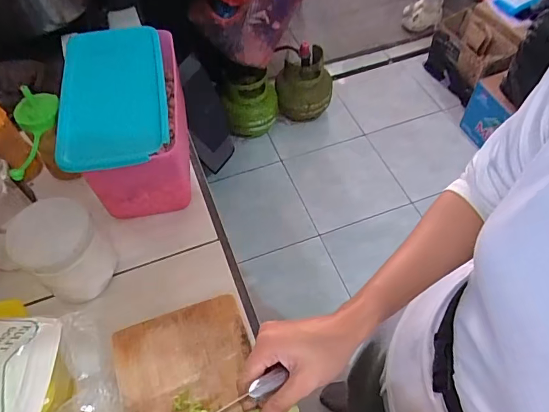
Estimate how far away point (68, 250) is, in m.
0.448
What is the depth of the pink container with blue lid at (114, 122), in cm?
58.7
